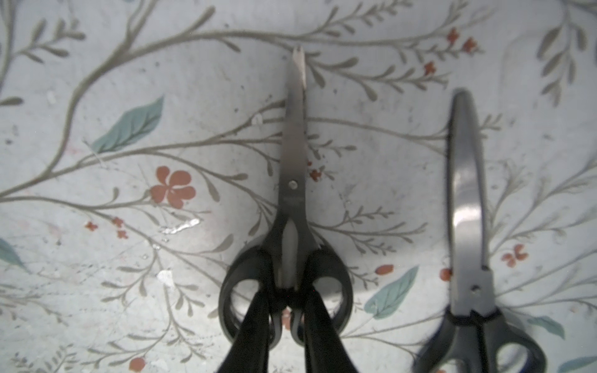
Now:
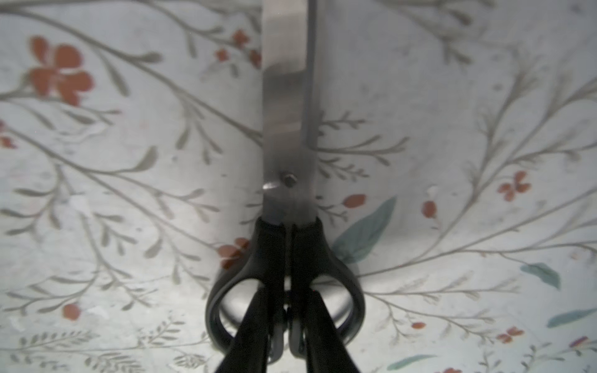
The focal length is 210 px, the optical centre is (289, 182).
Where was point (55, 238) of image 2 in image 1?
[139, 303]
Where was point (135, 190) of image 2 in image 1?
[211, 266]
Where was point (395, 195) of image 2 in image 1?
[417, 265]
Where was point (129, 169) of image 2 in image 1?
[209, 251]
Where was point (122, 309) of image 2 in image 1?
[181, 361]
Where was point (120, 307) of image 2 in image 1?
[180, 359]
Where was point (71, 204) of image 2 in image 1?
[159, 277]
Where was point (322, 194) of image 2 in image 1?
[358, 265]
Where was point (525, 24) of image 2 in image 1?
[510, 147]
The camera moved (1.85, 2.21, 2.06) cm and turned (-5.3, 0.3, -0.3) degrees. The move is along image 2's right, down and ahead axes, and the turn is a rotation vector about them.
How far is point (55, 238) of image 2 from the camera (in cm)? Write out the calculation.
In image 1: (139, 303)
Lens distortion: small, but non-square pixels can throw off triangulation
Depth by eye ≈ 7.7 cm
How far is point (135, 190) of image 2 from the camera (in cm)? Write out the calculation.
In image 1: (211, 266)
Lens distortion: small
With the camera's turn undone = (211, 266) rotated by (5.3, -0.3, 0.3) degrees = (212, 244)
Shift in x = 212 − 135 = 77 px
Pixels from centre = 212 − 289 = -77 px
Depth = (focal length × move right − pixels from centre × move ahead) / shift = (210 × 1.85 − (-77) × 2.06) / 77 = (388.5 − (-158.62)) / 77 = 547.12 / 77 = 7.1 cm
